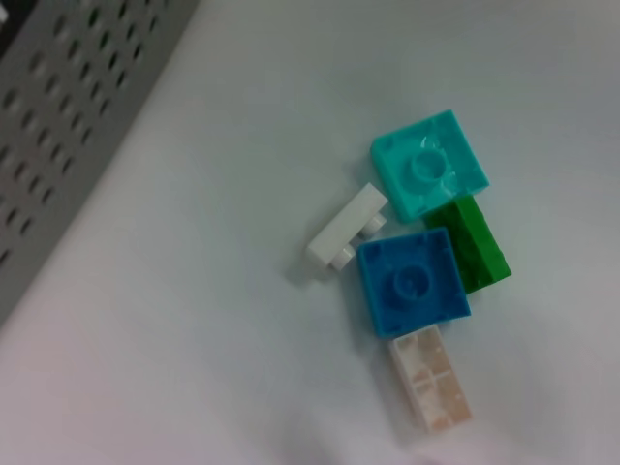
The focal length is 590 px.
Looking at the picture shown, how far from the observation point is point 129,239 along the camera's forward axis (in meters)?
0.205

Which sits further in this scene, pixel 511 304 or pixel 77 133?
pixel 511 304

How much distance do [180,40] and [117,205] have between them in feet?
0.217

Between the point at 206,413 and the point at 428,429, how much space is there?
0.240ft

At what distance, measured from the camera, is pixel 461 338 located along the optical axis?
0.683 ft

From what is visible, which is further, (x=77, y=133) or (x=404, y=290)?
(x=404, y=290)

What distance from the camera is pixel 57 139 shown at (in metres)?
0.157

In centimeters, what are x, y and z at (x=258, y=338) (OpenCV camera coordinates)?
(-1.5, 3.5, 20.1)

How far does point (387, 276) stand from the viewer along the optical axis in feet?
0.665

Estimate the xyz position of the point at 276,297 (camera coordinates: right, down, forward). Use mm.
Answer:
(-9, 22, 205)

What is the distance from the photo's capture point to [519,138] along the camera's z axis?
0.744 feet

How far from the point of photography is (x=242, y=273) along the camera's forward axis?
8.11 inches

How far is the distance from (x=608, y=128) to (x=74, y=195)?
19.7cm

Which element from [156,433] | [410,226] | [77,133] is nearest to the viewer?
[77,133]

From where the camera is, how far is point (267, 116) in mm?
220

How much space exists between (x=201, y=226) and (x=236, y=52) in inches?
2.70

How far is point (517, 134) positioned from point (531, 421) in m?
0.105

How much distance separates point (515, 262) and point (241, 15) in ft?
0.454

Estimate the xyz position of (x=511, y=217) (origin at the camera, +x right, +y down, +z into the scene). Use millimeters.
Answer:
(77, -7, 220)

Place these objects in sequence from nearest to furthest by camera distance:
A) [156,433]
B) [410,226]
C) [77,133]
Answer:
1. [77,133]
2. [156,433]
3. [410,226]

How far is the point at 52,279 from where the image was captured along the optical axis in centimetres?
19.9

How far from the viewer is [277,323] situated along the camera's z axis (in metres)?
0.203
